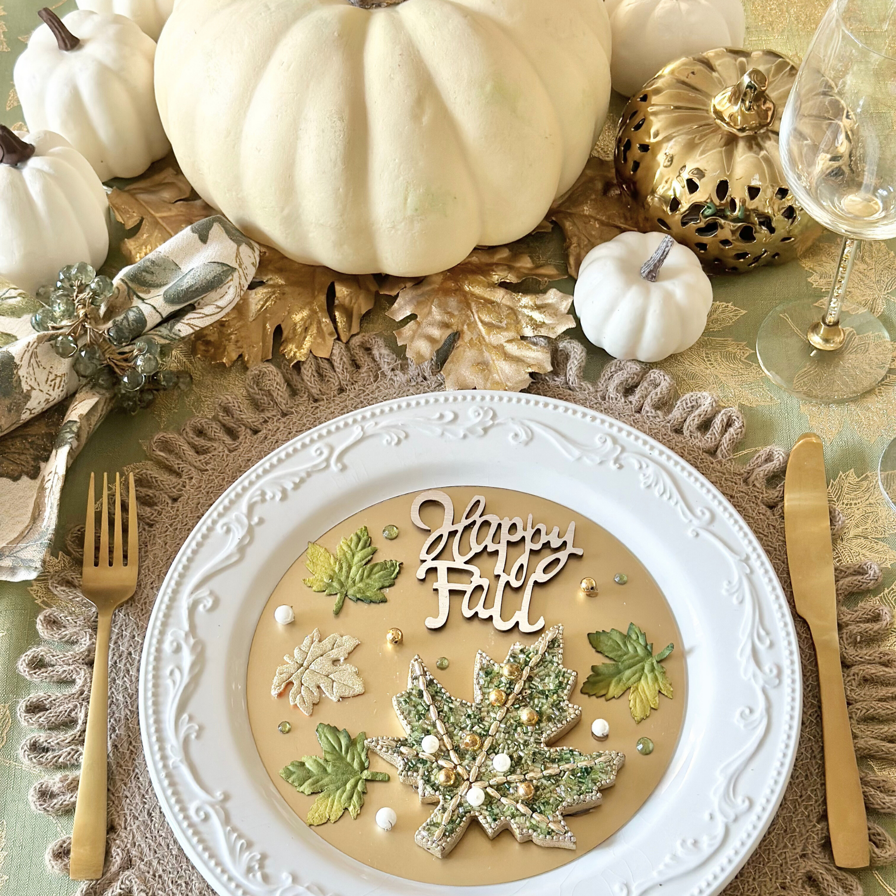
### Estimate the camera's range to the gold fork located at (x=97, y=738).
Approximately 67.9cm.

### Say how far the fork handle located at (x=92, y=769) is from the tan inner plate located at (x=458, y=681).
It comes to 18.2cm.

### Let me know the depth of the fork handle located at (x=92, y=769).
67.3cm from the camera.

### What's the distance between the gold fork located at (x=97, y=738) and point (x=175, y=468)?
About 16.4cm, straight-line.

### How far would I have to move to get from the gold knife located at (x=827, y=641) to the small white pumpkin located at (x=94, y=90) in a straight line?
About 52.5cm, straight-line.

